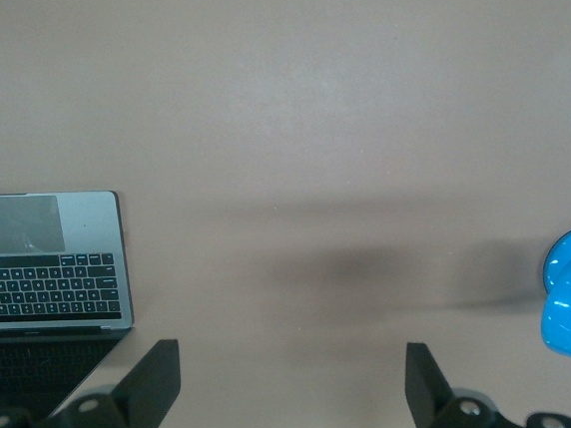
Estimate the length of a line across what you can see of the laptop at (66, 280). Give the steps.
Physical span ≈ 27.1 cm
Endpoints: (66, 193), (66, 396)
Span in pixels = 396 - 193 = 203 px
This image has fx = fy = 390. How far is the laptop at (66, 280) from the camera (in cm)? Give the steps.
Depth = focal length * physical span / span in pixels = 390 * 27.1 / 203 = 52.1 cm
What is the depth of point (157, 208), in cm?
55.9
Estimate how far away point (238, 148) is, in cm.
54.5
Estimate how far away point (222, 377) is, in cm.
60.7
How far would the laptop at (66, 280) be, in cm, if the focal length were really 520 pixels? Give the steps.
Depth = focal length * physical span / span in pixels = 520 * 27.1 / 203 = 69.4 cm
